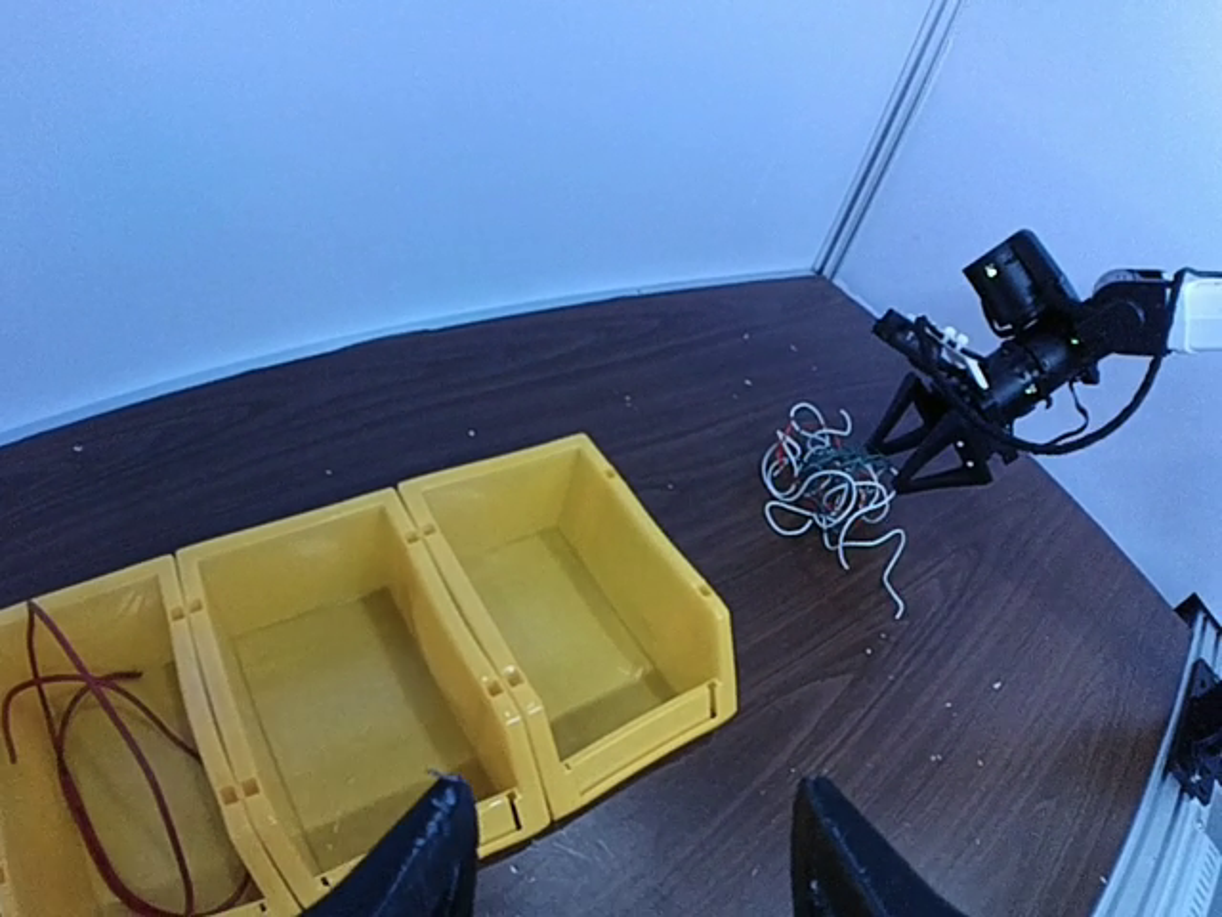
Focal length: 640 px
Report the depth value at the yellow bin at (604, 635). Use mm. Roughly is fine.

about 380 mm

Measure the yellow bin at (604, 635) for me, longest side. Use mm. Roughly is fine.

about 181 mm

